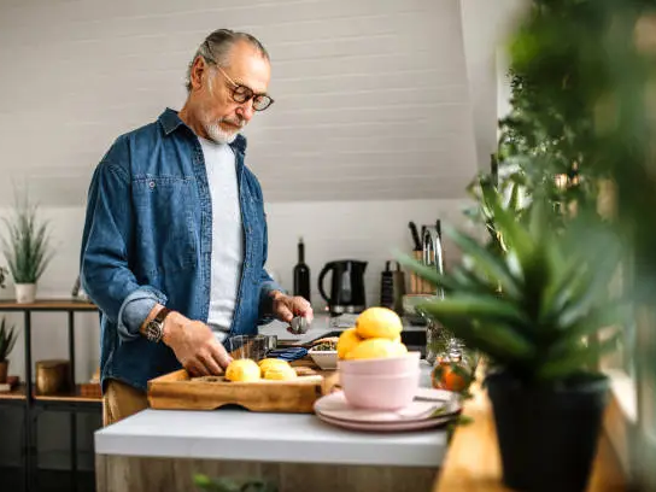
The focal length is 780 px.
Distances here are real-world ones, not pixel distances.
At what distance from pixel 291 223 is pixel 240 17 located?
1390mm

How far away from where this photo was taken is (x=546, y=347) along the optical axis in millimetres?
857

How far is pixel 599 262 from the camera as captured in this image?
0.72 metres

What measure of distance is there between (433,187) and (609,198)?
3.62m

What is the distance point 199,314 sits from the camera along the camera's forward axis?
7.20 ft

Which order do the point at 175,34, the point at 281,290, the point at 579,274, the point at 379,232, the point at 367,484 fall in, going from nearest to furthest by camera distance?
the point at 579,274, the point at 367,484, the point at 281,290, the point at 175,34, the point at 379,232

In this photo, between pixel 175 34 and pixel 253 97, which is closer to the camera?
pixel 253 97

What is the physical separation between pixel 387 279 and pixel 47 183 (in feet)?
7.35

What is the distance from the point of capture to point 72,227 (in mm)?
5112

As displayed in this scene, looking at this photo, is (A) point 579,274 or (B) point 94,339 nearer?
(A) point 579,274

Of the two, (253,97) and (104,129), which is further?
(104,129)

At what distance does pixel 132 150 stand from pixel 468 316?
1504mm

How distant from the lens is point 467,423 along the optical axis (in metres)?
1.20

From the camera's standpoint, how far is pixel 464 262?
935mm

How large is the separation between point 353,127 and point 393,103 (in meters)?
0.28

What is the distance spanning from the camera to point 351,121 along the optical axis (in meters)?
4.26

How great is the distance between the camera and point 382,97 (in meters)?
4.10

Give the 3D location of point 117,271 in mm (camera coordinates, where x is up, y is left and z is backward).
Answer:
(-66, 537, -2005)

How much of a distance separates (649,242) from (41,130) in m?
4.62

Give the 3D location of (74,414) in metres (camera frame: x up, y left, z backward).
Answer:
(-0.98, 1.49, -4.60)

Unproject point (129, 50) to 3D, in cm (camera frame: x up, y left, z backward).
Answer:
(102, 104, -410)

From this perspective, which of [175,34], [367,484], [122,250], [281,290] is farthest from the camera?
[175,34]

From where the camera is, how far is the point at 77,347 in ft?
16.8
